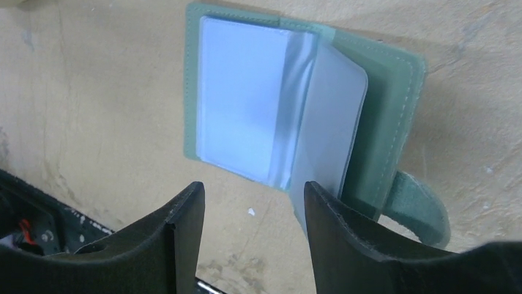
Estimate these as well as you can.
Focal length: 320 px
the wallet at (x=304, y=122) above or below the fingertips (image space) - Above.
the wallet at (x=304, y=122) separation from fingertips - 5.0 cm.
